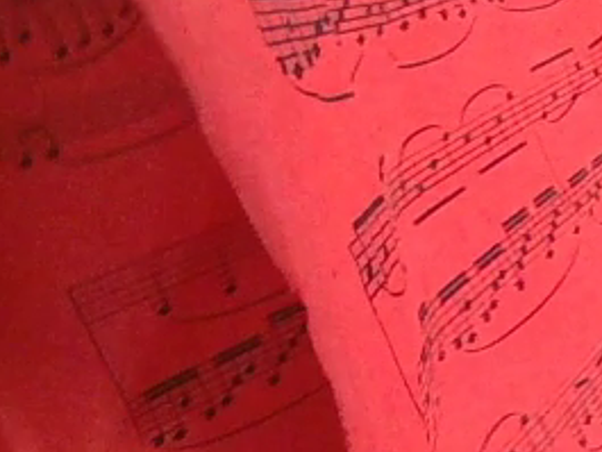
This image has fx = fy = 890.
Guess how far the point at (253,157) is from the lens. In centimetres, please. I'd estimate 14.9 centimetres.
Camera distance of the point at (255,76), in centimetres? Somewhere near 15.3 centimetres.
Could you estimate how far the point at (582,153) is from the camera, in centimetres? That's 18.3 centimetres.
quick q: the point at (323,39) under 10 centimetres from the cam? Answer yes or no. no
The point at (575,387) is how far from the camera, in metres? It's 0.169 metres away.
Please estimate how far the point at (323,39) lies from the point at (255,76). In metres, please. I'd say 0.016 metres.
